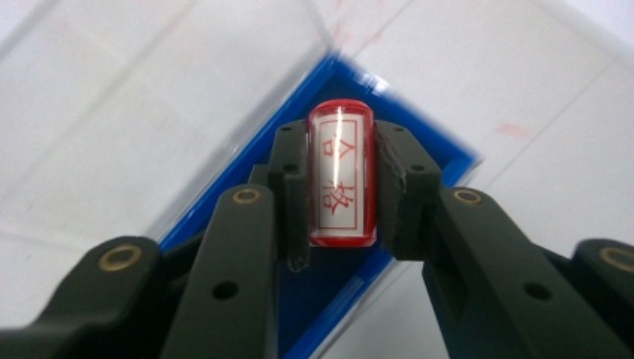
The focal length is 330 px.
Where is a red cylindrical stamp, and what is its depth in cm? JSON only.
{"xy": [341, 162], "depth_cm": 10.4}
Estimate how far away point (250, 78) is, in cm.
17.5
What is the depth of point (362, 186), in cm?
10.4
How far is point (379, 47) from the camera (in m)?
0.168
